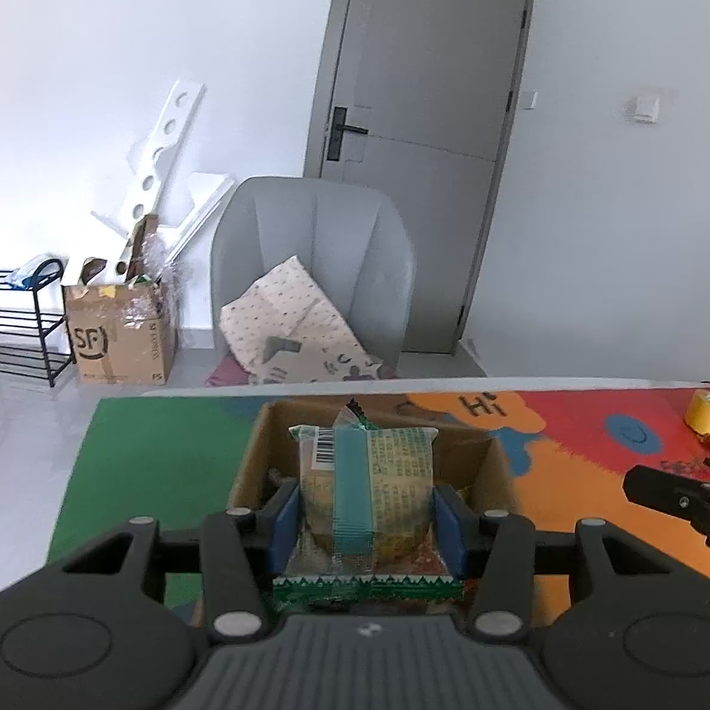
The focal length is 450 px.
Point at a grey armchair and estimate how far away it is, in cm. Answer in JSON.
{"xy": [312, 251], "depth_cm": 101.7}
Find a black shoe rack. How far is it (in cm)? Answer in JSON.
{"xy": [2, 322], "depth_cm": 154.1}
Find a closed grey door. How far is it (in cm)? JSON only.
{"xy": [408, 137], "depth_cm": 165.9}
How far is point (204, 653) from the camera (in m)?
0.053
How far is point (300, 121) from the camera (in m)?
1.528
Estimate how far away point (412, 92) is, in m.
1.549
